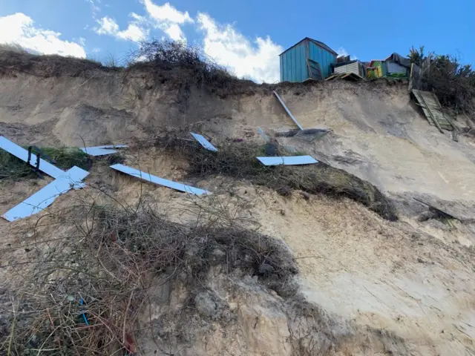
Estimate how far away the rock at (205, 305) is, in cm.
319.7
